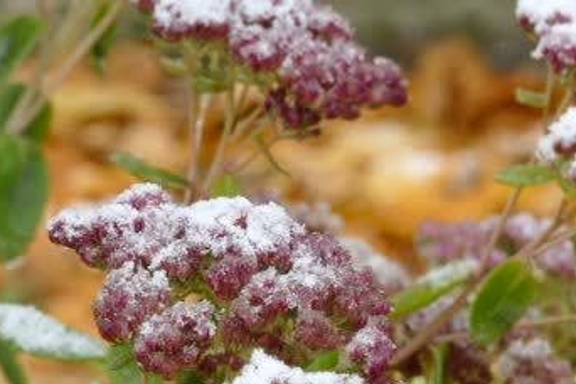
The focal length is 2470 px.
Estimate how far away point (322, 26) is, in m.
0.731
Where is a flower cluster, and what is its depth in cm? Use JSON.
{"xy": [245, 312], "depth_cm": 62.3}
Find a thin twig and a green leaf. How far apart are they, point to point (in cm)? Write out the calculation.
Thin twig: at (462, 295), depth: about 75.5 cm
Green leaf: at (0, 349), depth: about 89.1 cm
Difference in the image plane: about 16.7 cm
Depth difference = 89.1 - 75.5 = 13.6 cm
Total distance = sqrt(difference in the image plane^2 + depth difference^2) = sqrt(16.7^2 + 13.6^2) = 21.5 cm
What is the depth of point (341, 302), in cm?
63.6
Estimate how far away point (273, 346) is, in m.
0.636
